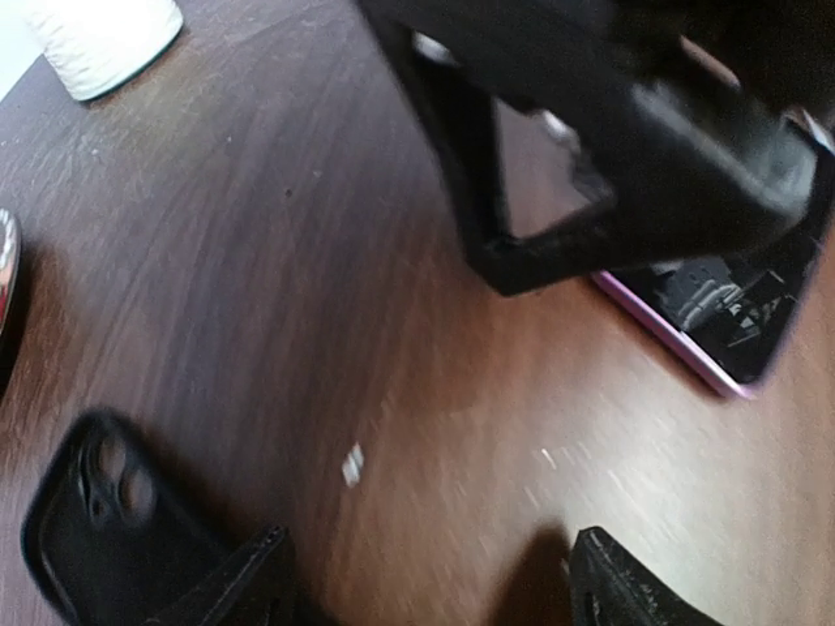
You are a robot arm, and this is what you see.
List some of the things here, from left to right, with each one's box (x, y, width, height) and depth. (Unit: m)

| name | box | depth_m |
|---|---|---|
| black phone case | [22, 410, 212, 216] | 0.103 |
| pink smartphone | [594, 127, 241, 272] | 0.108 |

